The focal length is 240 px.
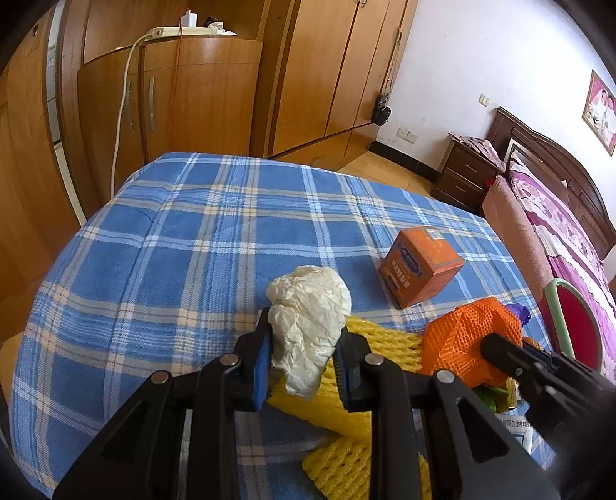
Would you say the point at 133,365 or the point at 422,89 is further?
the point at 422,89

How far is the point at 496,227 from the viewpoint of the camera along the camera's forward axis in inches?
40.97

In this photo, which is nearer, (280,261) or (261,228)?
(280,261)

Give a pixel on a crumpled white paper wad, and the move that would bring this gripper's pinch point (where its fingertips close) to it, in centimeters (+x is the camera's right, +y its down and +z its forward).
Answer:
(308, 319), offset (0.2, -0.8, -3.6)

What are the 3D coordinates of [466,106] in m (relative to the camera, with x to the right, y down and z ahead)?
(1.337, -1.225, 1.324)

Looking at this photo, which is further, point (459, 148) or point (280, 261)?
point (459, 148)

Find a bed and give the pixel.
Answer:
(558, 215)

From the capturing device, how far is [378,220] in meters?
0.26

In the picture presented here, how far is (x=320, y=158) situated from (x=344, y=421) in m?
1.18

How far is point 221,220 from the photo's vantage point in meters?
0.20

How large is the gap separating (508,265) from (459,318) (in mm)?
260

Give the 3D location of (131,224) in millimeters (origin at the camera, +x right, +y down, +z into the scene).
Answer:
(-158, -28, 172)

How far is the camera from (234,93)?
53.8 centimetres

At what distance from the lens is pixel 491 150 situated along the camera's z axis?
49.93 inches

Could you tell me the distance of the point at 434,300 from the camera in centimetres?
18.9

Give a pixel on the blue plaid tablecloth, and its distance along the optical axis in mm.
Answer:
(192, 250), 173 mm

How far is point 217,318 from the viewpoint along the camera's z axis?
141mm

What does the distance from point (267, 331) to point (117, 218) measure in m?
0.19

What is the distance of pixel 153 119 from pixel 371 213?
58.6cm

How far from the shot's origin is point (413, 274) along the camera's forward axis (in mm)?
160
